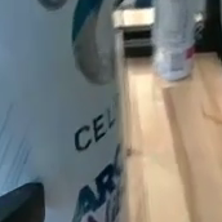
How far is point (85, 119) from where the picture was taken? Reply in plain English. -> Roughly 110 mm from the viewpoint.
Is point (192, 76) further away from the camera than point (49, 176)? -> Yes.
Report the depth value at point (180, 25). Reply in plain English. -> Looks like 541 mm.
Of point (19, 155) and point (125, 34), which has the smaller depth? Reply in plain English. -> point (19, 155)
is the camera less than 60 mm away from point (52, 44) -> No.
